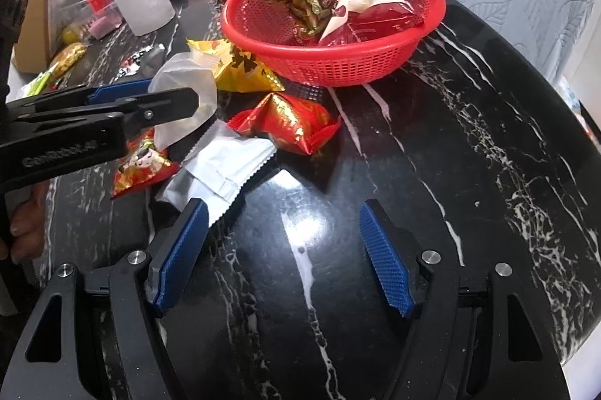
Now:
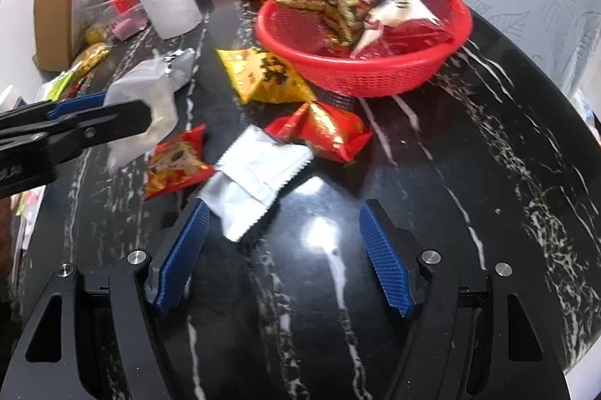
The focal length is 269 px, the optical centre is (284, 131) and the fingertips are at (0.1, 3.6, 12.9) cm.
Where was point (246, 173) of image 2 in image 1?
[207, 169]
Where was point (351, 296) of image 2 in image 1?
[320, 296]
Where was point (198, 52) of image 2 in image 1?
[169, 47]
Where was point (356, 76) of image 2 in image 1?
[321, 65]
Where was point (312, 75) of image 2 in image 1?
[277, 66]
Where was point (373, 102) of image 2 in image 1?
[341, 91]
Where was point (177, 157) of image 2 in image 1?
[143, 155]
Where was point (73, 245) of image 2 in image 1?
[51, 248]
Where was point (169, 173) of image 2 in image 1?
[135, 171]
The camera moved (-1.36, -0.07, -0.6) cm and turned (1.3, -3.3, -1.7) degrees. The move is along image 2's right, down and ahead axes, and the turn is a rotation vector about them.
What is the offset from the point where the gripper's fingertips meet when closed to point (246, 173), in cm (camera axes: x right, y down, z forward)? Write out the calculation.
Same point in image 1: (207, 169)
Lens distortion: too large to triangulate
Depth by eye ≈ 16.0 cm
Right of the camera = (x - centre x) × depth / focal length = (246 - 284) × 16.0 / 269 = -2.3 cm
Down from the camera = (y - centre y) × depth / focal length = (173 - 131) × 16.0 / 269 = 2.5 cm
From the fingertips = (right, down, depth) - fingertips = (-2.3, 2.5, 16.0) - (0.1, 3.6, 12.9) = (-2.4, -1.1, 3.1) cm
Between the fingers? no
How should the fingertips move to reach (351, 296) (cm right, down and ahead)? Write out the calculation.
Same point in image 1: (320, 296)
Lens distortion: too large to triangulate
Depth by eye ≈ 12.2 cm
Right of the camera ≈ 3.6 cm
Down from the camera ≈ 8.9 cm
From the fingertips = (right, down, depth) - fingertips = (3.6, 8.9, 12.2) - (0.1, 3.6, 12.9) = (3.5, 5.3, -0.7) cm
Between the fingers? no
